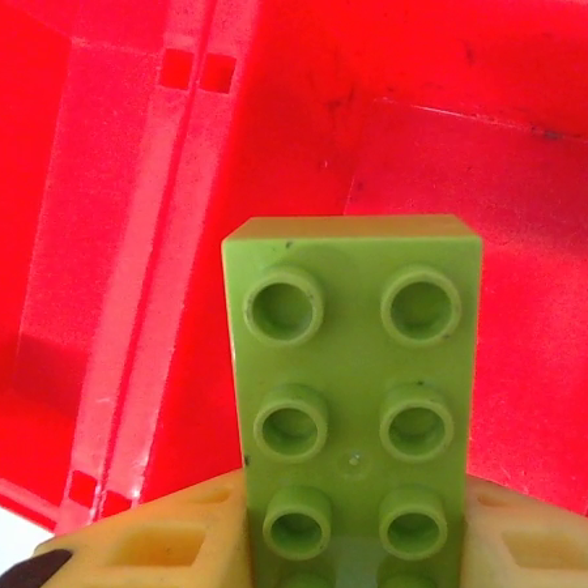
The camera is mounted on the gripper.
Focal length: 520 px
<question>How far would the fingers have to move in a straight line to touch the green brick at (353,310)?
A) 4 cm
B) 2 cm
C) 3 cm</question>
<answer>A</answer>
